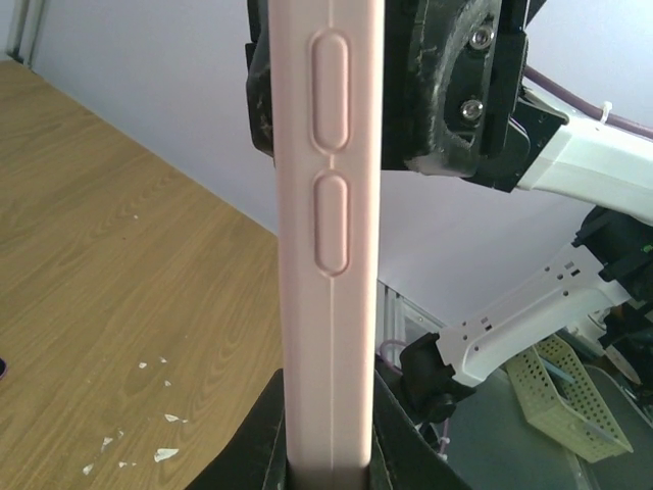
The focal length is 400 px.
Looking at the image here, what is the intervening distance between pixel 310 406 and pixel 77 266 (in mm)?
462

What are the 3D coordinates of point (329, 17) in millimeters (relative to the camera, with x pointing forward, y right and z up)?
(54, 1, 32)

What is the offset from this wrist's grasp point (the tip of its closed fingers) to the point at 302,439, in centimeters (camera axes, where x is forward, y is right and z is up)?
(-2.5, -0.5, 0.1)

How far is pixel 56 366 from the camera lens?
360 mm

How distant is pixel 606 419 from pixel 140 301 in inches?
36.30

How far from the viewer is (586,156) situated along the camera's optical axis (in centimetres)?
27.7

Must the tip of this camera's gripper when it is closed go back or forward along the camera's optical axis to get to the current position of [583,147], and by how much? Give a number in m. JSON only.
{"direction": "forward", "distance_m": 0.175}

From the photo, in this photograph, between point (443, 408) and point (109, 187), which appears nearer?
point (443, 408)

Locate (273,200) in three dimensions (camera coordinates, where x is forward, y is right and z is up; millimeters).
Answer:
(751, -96, 91)

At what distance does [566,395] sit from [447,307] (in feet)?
1.22

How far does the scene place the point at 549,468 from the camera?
72.5 cm

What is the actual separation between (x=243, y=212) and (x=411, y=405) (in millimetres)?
464

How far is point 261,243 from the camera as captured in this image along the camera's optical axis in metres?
0.68

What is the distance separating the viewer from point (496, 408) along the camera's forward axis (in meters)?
0.76

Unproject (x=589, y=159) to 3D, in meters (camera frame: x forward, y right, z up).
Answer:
(0.279, 0.186, 0.063)

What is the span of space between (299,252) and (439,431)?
64.9cm

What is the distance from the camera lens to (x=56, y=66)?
2.222ft

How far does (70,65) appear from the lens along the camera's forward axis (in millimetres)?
673

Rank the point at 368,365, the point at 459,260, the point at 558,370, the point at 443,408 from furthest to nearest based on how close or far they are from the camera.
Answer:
the point at 558,370 → the point at 459,260 → the point at 443,408 → the point at 368,365

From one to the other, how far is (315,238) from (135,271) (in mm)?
482

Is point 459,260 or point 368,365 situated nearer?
point 368,365

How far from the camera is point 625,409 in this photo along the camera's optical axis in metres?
0.86

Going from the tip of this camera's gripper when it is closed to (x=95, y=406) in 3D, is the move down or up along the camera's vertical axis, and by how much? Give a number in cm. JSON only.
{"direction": "down", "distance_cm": 10.8}

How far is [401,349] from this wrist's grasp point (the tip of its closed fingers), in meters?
0.63

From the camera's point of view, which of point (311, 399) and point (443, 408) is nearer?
point (311, 399)

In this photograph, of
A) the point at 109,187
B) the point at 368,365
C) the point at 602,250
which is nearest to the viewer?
the point at 368,365

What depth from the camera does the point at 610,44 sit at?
559mm
